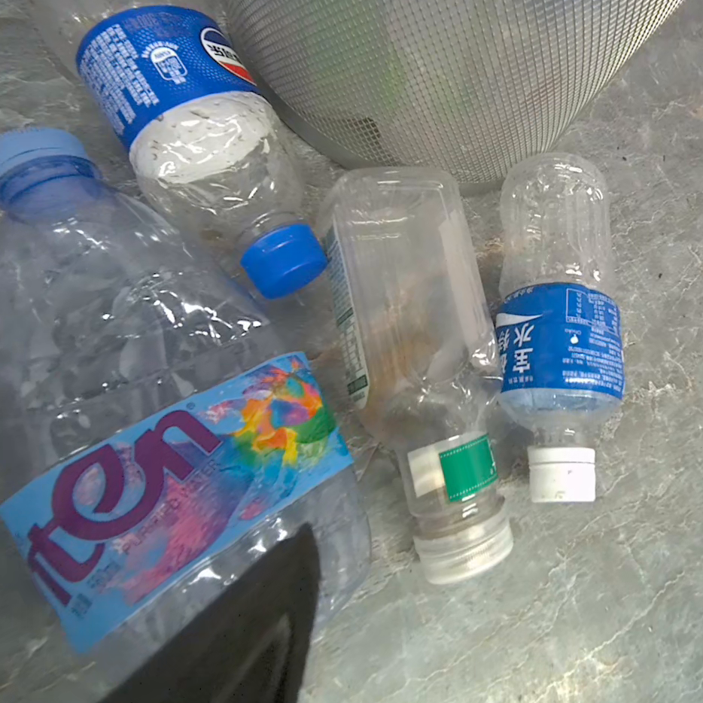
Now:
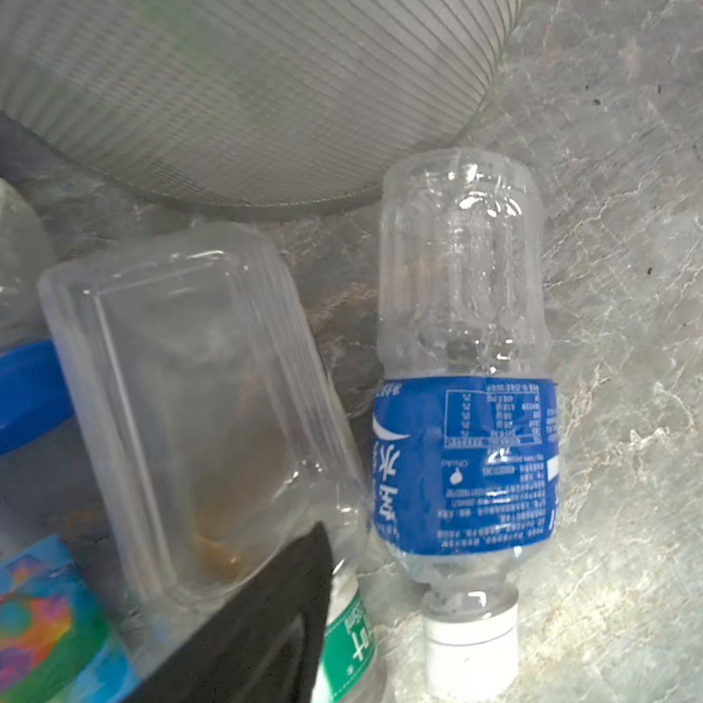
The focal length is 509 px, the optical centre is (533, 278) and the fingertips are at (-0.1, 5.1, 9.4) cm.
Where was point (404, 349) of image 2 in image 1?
[531, 268]
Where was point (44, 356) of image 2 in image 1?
[308, 234]
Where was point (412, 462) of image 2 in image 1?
[544, 330]
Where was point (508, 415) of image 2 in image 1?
[601, 313]
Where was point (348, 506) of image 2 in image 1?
[490, 366]
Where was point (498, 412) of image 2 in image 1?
[595, 310]
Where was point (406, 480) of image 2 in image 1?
[539, 342]
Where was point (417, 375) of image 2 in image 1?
[543, 281]
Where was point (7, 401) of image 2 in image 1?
[290, 257]
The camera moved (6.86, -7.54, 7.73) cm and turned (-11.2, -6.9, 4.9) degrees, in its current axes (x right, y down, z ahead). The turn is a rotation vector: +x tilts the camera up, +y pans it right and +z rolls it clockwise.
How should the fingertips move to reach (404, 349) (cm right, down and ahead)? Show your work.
In image 1: (531, 268)
Lens distortion: small
Corrected for the turn = (531, 268) rotated by (11.2, 6.9, -4.9) degrees = (588, 164)
Disparity in y = 164 - 349 = -185 px
Pixels from centre = 164 - 278 = -114 px
Depth = (focal length × move down - pixels from centre × move ahead) / disparity = (509 × (-7.54) - (-114) × 7.73) / (-185) = (-3837.86 - (-881.22)) / (-185) = -2956.64 / (-185) = 16.0 cm
Right of the camera = (x - centre x) × depth / focal length = (404 - 533) × 16.0 / 509 = -4.1 cm
Down from the camera = (y - centre y) × depth / focal length = (349 - 278) × 16.0 / 509 = 2.2 cm
From the fingertips = (right, down, depth) - fingertips = (-4.1, 2.2, 16.0) - (-0.1, 5.1, 9.4) = (-4.0, -2.9, 6.6) cm
If I closed now, would that point be between the fingertips? no
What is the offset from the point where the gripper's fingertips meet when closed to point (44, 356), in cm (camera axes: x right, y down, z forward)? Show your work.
In image 1: (308, 234)
Lens distortion: small
Corrected for the turn = (308, 234) rotated by (11.2, 6.9, -4.9) degrees = (365, 152)
Disparity in x = 365 - 44 = 321 px
Pixels from centre = 365 - 533 = -168 px
Depth = (focal length × move right - pixels from centre × move ahead) / disparity = (509 × 6.86 - (-168) × 7.73) / 321 = (3491.74 - (-1298.64)) / 321 = 4790.38 / 321 = 14.9 cm
Right of the camera = (x - centre x) × depth / focal length = (44 - 533) × 14.9 / 509 = -14.3 cm
Down from the camera = (y - centre y) × depth / focal length = (356 - 278) × 14.9 / 509 = 2.3 cm
From the fingertips = (right, down, depth) - fingertips = (-14.3, 2.3, 14.9) - (-0.1, 5.1, 9.4) = (-14.2, -2.8, 5.5) cm
If I closed now, would that point be between the fingertips? no
